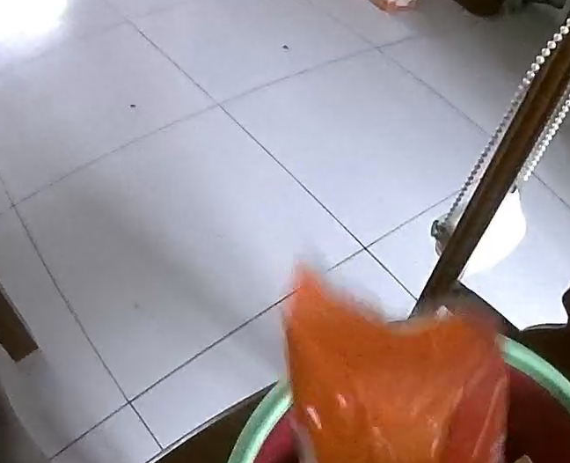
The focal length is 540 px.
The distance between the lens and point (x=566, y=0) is 215.7 cm.
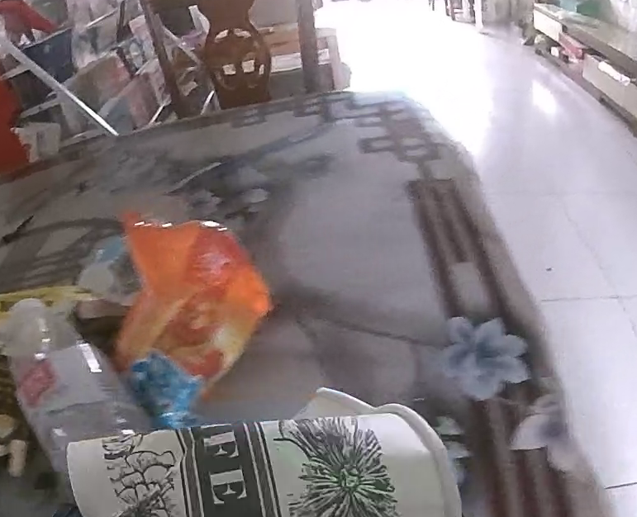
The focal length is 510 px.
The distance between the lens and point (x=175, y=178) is 55.0 cm.
